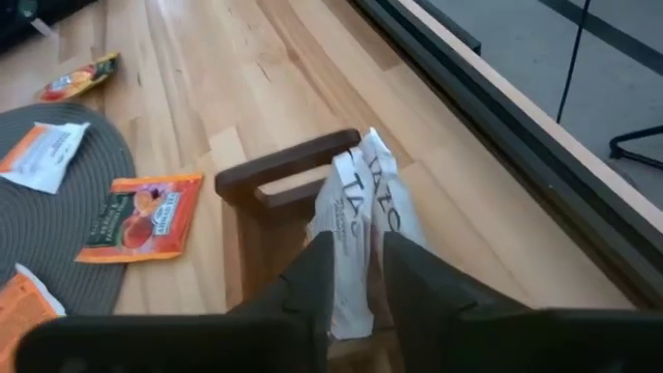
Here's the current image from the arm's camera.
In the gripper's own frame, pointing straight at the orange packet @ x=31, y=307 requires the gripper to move down.
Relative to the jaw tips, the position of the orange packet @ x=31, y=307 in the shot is lower.
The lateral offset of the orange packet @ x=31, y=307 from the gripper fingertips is 20 cm to the left.
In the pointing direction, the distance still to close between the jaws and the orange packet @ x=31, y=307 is 8 cm.
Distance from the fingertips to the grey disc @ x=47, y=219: 27 cm.
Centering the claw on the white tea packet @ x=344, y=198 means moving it 0 cm to the left and 1 cm up.
